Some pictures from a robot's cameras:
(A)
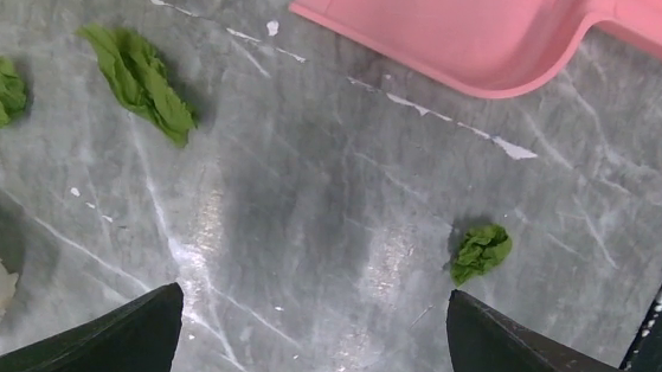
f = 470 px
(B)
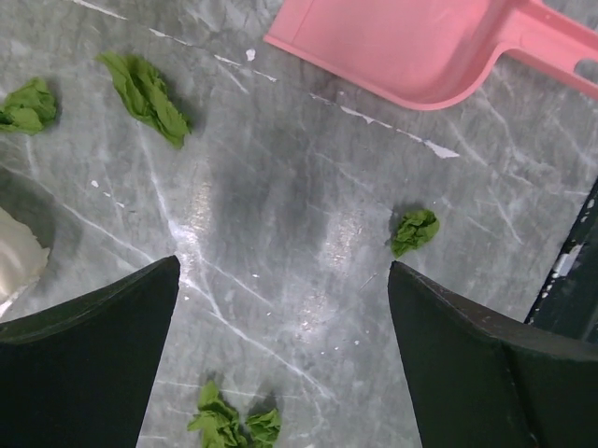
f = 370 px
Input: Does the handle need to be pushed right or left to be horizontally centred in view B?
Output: left
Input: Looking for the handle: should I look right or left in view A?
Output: right
